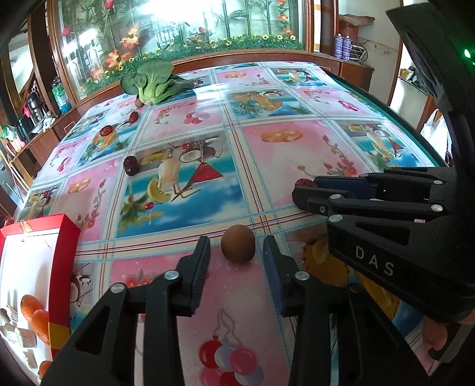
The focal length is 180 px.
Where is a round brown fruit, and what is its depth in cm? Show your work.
Position in the image: (237, 248)
Edges: (238, 224), (238, 265)
Span in pixels = 265 - 224 = 41 px
Physical span ≈ 2.7 cm
Distance = focal length × physical span / span in pixels = 180 × 2.7 / 41 = 11.9 cm
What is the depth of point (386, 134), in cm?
21.6
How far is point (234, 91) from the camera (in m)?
0.326
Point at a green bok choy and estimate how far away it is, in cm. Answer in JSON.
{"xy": [154, 82], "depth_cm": 29.7}
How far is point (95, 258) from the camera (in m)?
0.126
